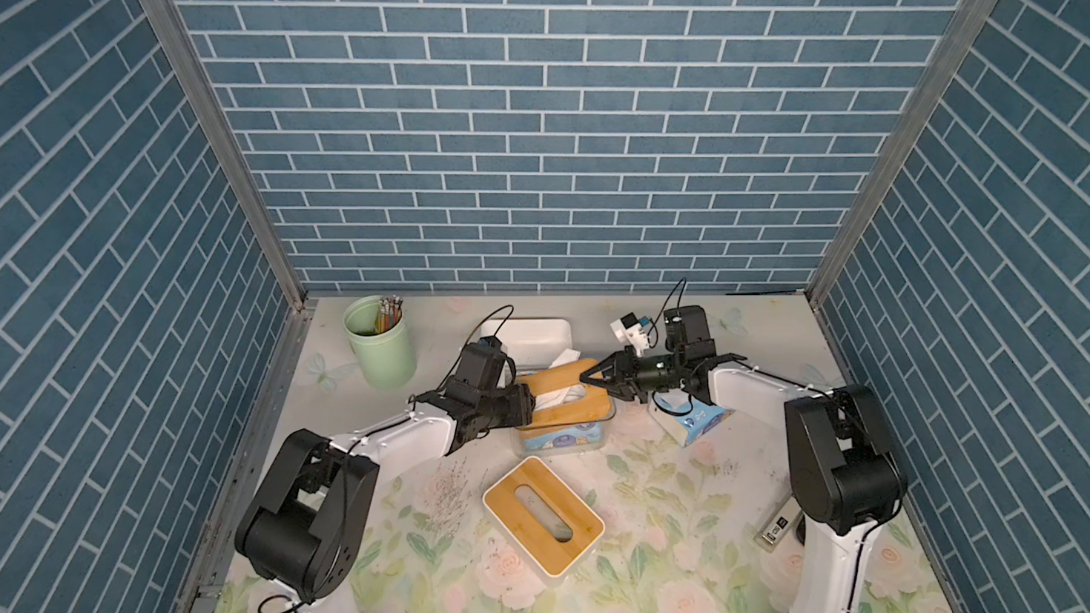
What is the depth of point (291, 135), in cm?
97.0
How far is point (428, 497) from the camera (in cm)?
92.7
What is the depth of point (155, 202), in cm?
80.9
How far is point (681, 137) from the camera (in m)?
0.974
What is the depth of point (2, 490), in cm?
57.4
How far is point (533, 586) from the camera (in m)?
0.835
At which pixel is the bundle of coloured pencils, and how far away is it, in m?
(389, 308), 0.958 m
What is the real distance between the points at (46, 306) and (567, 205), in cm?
80.5
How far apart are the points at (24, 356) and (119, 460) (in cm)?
20.0
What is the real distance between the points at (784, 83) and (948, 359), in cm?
52.1
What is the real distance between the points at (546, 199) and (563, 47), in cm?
28.9
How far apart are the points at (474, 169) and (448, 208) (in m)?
0.106
